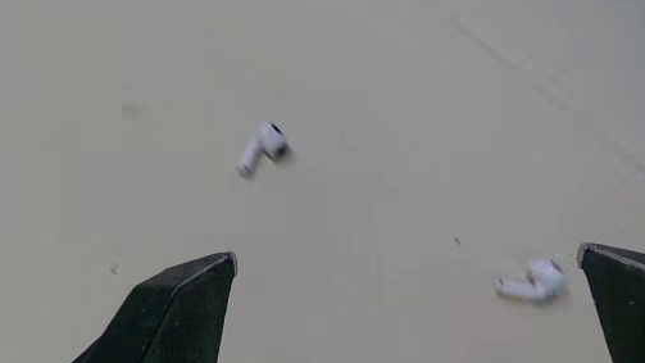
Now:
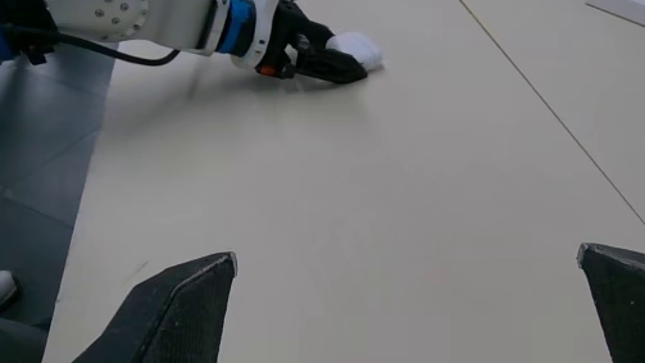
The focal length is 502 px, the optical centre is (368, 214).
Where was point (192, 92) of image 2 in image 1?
out of view
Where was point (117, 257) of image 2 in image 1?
out of view
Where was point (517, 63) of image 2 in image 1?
out of view
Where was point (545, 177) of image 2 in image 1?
out of view
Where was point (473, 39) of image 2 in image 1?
out of view
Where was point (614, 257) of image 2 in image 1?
on the gripper
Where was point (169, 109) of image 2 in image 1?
out of view
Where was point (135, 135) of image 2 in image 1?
out of view
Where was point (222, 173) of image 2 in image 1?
out of view
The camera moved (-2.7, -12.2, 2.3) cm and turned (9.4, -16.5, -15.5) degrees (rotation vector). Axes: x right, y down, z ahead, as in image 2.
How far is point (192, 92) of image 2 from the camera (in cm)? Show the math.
Match in image 1: out of view, so can't triangulate
Depth ≈ 44.3 cm
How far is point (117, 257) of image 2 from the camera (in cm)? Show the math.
Match in image 1: out of view, so can't triangulate
Depth ≈ 32.0 cm
